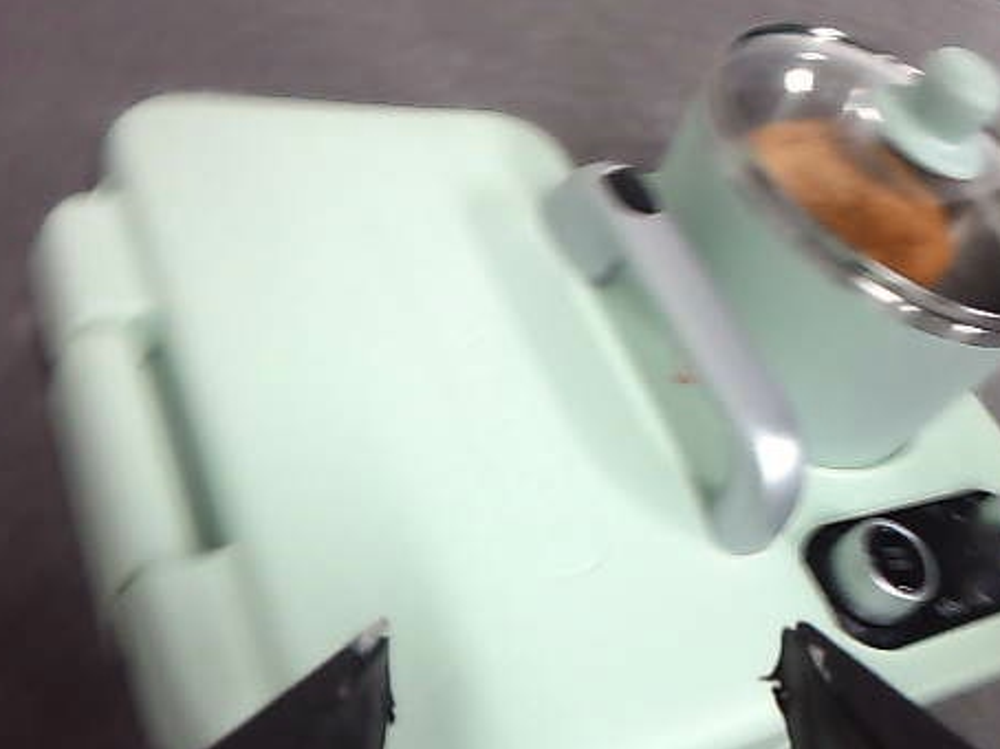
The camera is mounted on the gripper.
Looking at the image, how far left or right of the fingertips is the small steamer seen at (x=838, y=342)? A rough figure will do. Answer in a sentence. Taken left-right from the claw, the small steamer seen at (x=838, y=342) is located 0.08m right.
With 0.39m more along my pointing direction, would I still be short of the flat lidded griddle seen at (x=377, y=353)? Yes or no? No.
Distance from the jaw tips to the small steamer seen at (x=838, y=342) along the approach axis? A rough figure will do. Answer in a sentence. In the pointing direction, the distance still to close between the jaws and the small steamer seen at (x=838, y=342) is 0.22m.
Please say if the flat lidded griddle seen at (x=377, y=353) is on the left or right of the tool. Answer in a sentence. Aligning the TCP with the flat lidded griddle seen at (x=377, y=353) requires a shift to the left.
